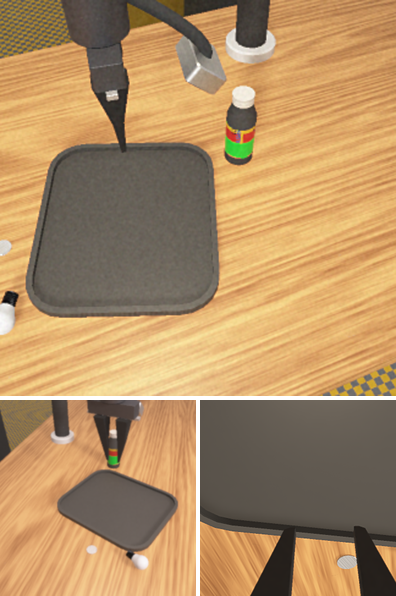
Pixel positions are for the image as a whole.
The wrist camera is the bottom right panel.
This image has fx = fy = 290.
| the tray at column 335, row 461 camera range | 24.4 cm |
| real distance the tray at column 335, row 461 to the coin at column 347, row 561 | 13.4 cm |
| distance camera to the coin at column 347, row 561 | 32.5 cm |
